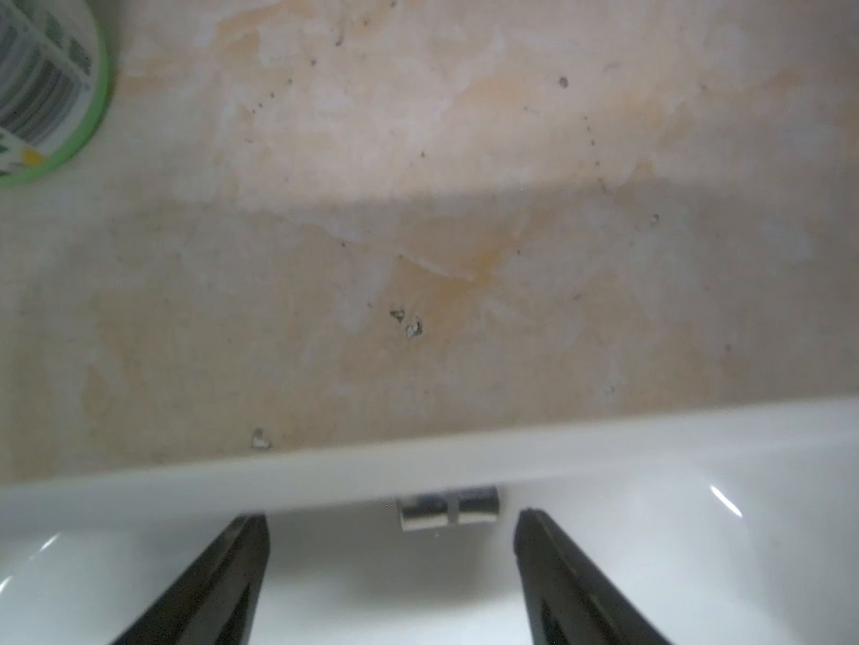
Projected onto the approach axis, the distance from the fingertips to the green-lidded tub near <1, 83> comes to 31mm.
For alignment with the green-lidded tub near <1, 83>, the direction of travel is left.
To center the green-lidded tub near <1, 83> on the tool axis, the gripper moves 89mm left and 96mm up.
